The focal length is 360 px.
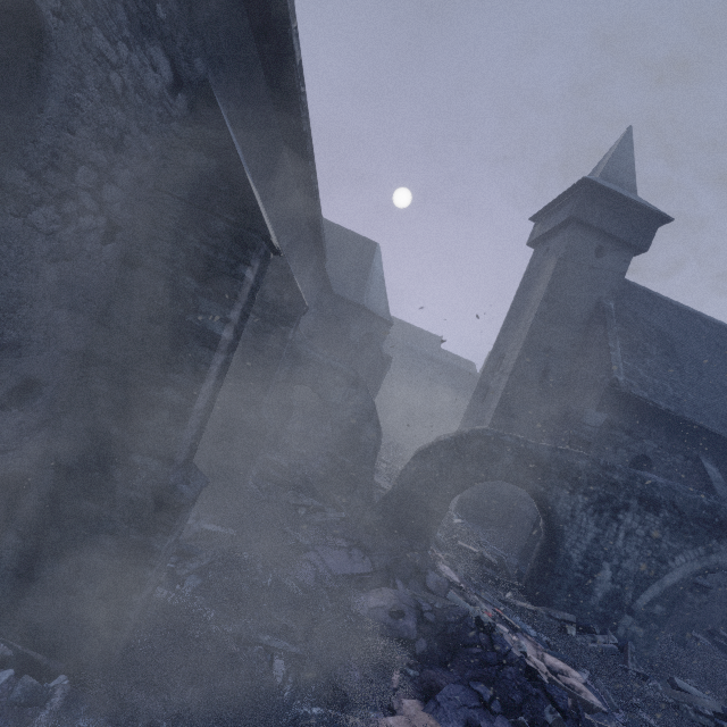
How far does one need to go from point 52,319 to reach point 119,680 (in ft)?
12.3

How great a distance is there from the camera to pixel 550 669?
723 centimetres

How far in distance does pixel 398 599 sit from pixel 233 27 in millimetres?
8667

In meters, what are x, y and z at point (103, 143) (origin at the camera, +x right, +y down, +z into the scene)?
(-2.10, -1.78, 2.94)

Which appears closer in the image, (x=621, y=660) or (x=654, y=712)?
(x=654, y=712)

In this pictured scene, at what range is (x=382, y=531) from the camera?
949 cm

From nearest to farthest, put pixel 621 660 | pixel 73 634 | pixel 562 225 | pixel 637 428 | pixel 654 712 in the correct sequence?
1. pixel 73 634
2. pixel 654 712
3. pixel 621 660
4. pixel 637 428
5. pixel 562 225

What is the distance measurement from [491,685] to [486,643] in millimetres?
958

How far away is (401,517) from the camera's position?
9.48 m

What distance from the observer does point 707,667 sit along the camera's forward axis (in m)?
10.3

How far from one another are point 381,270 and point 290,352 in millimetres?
14484

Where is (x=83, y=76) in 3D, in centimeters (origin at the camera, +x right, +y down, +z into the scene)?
(-197, -202, 256)

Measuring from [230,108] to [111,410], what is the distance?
373 centimetres

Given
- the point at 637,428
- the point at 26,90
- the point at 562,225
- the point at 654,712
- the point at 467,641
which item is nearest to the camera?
the point at 26,90

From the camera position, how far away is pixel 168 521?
3.75 metres

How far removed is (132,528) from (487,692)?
17.6 ft

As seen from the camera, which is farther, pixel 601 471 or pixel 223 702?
pixel 601 471

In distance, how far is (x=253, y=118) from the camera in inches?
196

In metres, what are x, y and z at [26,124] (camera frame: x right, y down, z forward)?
(-2.17, -1.54, 2.34)

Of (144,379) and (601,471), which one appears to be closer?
(144,379)

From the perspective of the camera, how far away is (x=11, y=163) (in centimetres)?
235

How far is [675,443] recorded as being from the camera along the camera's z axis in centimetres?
1342

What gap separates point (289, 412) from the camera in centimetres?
1229
